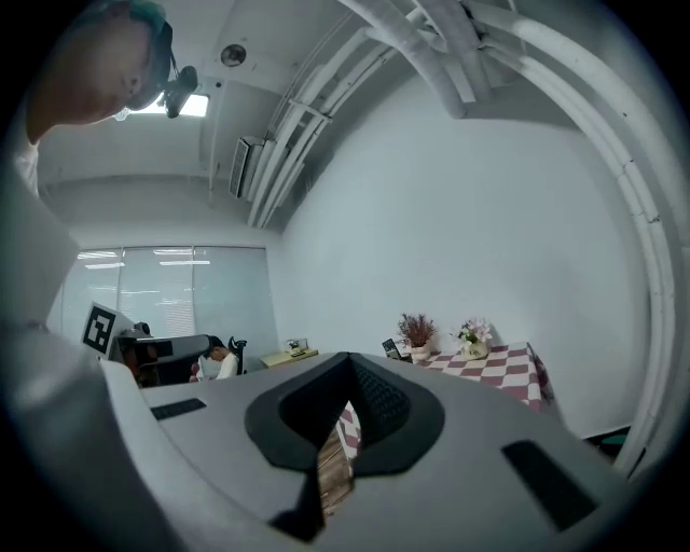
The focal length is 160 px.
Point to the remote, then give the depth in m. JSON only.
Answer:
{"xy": [388, 348], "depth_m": 0.666}

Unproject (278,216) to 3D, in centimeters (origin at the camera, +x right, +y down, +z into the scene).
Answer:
(-126.2, -105.0, 268.6)

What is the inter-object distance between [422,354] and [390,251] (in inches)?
25.38

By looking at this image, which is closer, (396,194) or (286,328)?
(396,194)

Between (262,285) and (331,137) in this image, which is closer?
(331,137)

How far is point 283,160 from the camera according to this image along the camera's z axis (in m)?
1.510

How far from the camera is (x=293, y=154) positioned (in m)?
1.414

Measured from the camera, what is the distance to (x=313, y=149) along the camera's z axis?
1742 millimetres

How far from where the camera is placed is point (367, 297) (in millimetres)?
1207

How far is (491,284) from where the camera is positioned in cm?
61.7

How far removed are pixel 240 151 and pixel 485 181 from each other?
83.94 inches

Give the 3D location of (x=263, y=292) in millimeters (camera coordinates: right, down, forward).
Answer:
(-1254, 260, 2216)

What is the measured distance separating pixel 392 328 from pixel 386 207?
0.815m

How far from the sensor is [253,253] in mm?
2279

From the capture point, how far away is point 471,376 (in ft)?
1.559

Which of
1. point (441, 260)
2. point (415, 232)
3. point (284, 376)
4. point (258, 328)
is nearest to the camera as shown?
point (284, 376)

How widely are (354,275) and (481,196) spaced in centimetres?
99.1

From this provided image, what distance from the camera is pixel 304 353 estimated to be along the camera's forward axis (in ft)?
5.969
